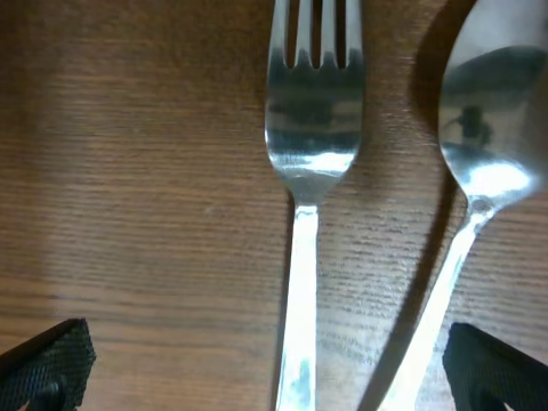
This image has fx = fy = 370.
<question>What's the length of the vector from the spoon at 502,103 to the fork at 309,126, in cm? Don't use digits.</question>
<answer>Five centimetres.</answer>
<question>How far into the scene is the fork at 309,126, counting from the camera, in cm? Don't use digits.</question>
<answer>Ten centimetres.</answer>
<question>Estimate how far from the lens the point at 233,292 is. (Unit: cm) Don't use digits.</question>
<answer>Fourteen centimetres.</answer>
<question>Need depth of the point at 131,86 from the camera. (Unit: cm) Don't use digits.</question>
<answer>Eleven centimetres.</answer>
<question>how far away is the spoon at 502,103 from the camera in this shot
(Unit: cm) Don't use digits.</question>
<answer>Ten centimetres.</answer>
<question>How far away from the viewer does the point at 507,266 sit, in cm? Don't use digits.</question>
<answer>Thirteen centimetres.</answer>
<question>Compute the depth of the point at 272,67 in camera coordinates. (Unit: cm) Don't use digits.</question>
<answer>Ten centimetres.</answer>
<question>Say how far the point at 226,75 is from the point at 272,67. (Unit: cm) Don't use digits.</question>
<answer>Two centimetres.</answer>
